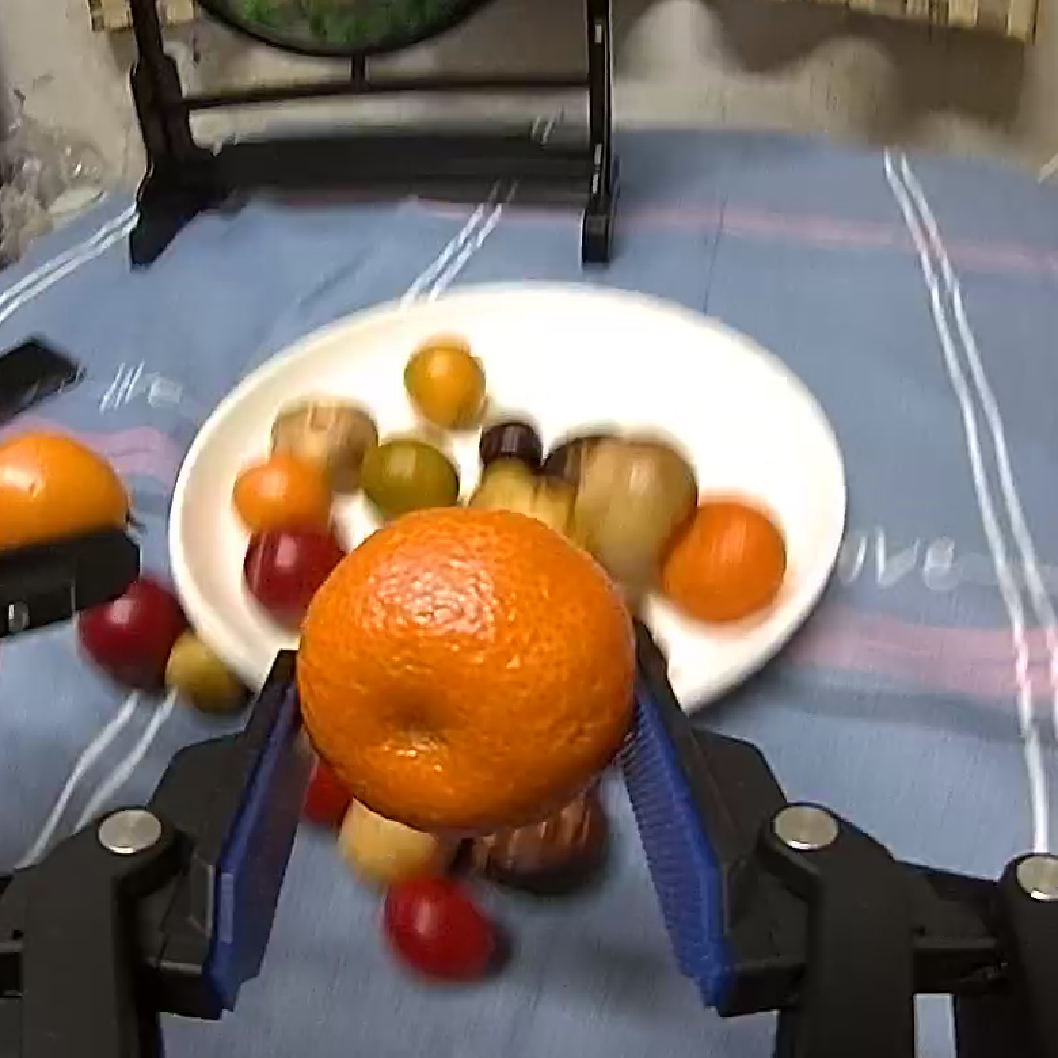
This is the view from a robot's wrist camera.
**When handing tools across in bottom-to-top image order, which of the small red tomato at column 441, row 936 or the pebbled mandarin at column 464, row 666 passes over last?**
The pebbled mandarin

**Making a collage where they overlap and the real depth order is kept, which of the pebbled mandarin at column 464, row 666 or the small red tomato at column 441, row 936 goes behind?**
The small red tomato

